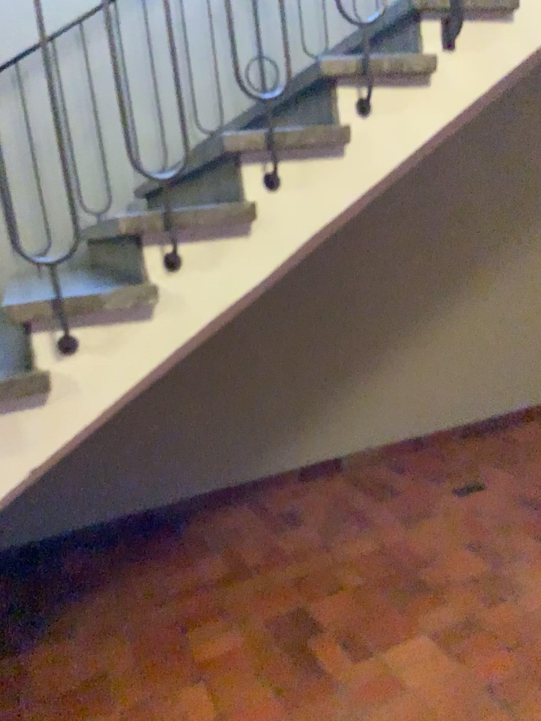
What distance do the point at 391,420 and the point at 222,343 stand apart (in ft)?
4.20

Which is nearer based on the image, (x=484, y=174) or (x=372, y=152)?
(x=372, y=152)

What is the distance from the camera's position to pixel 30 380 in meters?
1.47

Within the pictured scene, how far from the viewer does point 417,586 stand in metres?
2.60

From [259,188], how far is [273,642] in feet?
5.64

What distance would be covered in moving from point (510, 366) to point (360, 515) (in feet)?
5.69

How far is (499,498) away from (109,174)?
8.68 ft

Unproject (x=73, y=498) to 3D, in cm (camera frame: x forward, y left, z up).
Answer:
(328, 106, -79)

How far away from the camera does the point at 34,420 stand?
58.5 inches

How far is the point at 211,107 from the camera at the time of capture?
3172 millimetres

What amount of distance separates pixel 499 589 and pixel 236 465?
5.30ft

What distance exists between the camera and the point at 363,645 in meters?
2.28

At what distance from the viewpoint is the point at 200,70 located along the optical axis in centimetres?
310

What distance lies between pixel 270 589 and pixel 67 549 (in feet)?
3.90

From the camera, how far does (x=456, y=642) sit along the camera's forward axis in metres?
2.25

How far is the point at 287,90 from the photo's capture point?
5.73ft

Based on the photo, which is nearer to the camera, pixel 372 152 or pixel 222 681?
pixel 372 152

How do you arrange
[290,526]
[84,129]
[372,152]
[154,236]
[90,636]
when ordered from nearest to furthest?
[154,236], [372,152], [90,636], [84,129], [290,526]

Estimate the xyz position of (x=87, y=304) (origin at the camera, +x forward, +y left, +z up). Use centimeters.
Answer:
(152, 46, 12)

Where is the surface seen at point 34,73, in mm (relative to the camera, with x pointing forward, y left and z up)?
(2830, 1099, 1304)

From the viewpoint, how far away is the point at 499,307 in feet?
13.5

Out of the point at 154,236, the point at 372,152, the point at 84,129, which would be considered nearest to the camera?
the point at 154,236

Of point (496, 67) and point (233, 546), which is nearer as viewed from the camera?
point (496, 67)
